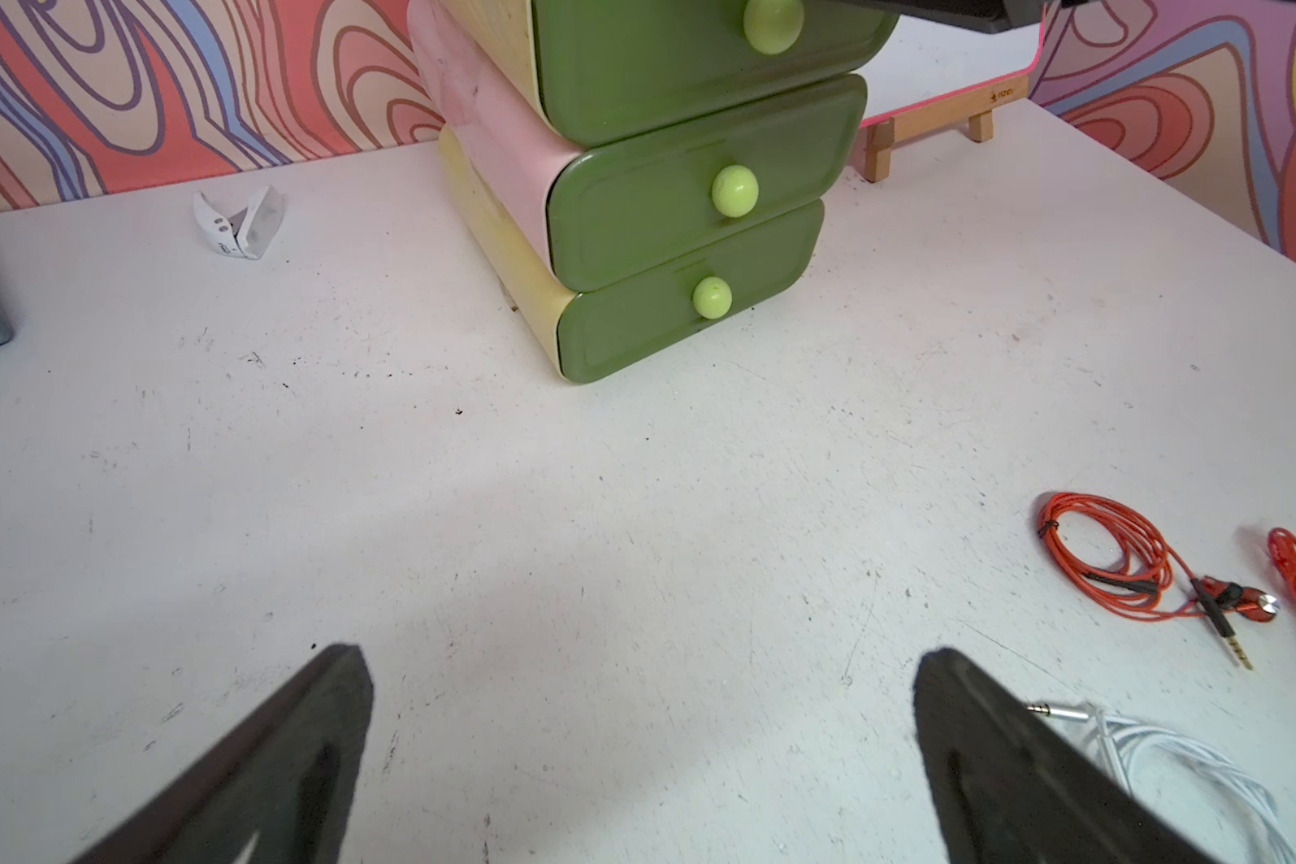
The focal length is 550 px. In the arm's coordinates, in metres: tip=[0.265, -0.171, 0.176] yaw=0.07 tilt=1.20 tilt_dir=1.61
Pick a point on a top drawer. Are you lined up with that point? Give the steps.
Top drawer: pixel (682, 16)
Where the gripper would land if it went straight down: (626, 799)
Error right in the picture ≈ 0.009 m
Error up in the picture ≈ 0.205 m
Picture right, in the arm's axes = (cos(yaw), sin(yaw)) = (cos(0.07), sin(0.07)) = (0.998, 0.070)
Picture up, in the arm's axes = (-sin(yaw), cos(yaw)) = (-0.070, 0.998)
Move = error right · picture right + error up · picture up = 0.009 · (0.998, 0.070) + 0.205 · (-0.070, 0.998) = (-0.005, 0.205) m
New position = tip + move = (0.265, -0.171) + (-0.005, 0.205) = (0.260, 0.034) m
Length of the move = √((-0.005)² + 0.205²) = 0.205 m
Lined up (within 0.02 m)? 0.205 ≥ 0.02, so no
